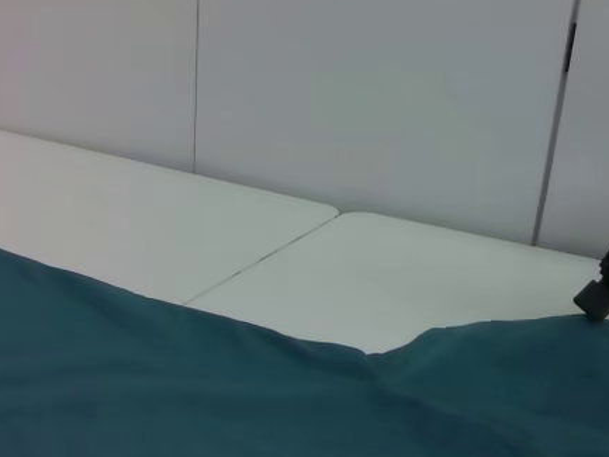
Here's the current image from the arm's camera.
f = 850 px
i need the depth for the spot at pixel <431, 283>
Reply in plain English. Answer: It's about 70.9 cm away.
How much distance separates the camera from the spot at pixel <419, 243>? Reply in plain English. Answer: Roughly 80.0 cm.
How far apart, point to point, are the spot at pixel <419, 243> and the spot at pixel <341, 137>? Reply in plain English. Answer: Best guess: 15.7 cm.
